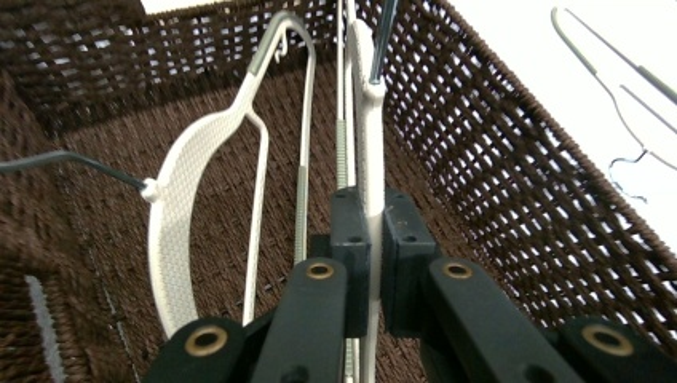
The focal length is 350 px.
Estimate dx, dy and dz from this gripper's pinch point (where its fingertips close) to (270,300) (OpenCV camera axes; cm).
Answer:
(-5.5, 6.5, 11.5)

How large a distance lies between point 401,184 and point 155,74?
0.211m

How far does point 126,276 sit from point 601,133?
0.474 m

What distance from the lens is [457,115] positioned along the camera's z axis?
0.805 feet

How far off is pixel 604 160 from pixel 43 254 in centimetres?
47.2

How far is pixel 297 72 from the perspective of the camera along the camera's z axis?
31.4cm

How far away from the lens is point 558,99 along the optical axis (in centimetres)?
39.3

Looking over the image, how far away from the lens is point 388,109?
309 millimetres

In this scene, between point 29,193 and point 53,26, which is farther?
point 53,26

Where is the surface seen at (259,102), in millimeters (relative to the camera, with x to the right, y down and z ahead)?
(-67, -75, 290)

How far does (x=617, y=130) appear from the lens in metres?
0.394

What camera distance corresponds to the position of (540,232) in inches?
8.71

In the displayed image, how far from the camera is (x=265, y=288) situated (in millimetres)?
231

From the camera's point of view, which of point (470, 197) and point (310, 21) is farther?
point (310, 21)

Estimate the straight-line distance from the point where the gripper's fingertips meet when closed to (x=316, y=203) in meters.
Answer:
0.155

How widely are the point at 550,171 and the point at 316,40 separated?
223mm

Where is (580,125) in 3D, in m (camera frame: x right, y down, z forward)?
(0.269, -0.074, 0.383)

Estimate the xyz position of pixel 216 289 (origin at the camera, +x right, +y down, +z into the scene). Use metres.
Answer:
(-0.079, 0.063, 0.223)

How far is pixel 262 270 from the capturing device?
0.774 ft

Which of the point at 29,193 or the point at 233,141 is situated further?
the point at 233,141

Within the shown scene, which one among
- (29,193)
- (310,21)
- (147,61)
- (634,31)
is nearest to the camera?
(29,193)

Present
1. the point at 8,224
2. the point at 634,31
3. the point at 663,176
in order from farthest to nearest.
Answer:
the point at 634,31 > the point at 663,176 > the point at 8,224

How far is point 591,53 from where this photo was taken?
0.448m

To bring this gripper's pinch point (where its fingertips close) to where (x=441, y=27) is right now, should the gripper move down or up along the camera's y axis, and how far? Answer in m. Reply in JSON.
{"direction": "up", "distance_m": 0.116}

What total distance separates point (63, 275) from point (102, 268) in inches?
2.21

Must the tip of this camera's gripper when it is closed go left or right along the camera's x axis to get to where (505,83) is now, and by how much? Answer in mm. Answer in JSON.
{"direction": "right", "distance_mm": 90}

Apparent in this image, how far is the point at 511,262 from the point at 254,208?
0.191 metres
